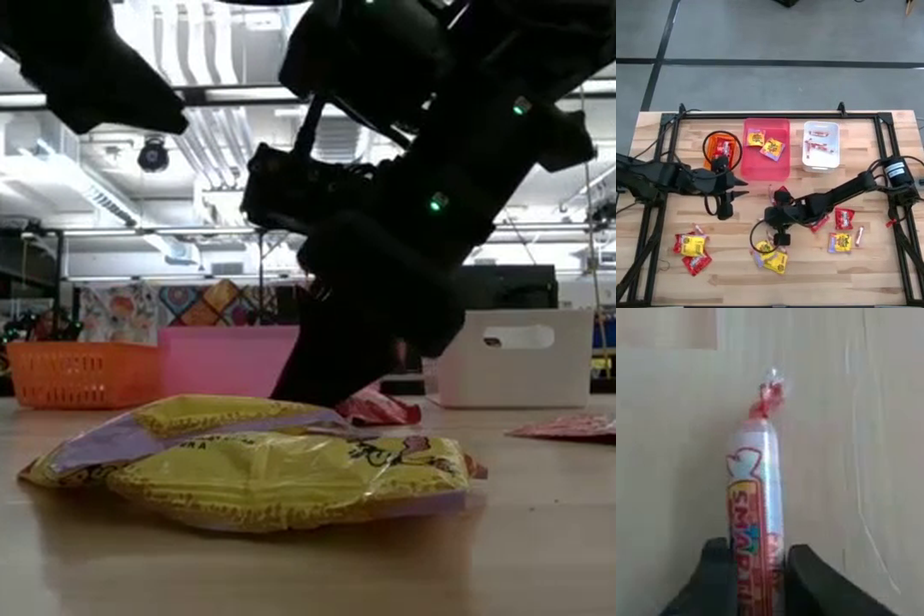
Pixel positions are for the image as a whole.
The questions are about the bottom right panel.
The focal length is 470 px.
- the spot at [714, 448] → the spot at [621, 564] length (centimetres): 2.8
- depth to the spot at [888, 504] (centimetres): 9.5
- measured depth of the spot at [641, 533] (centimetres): 8.5
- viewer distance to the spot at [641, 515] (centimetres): 8.5
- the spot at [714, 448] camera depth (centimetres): 9.2
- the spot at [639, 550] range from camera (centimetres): 8.4
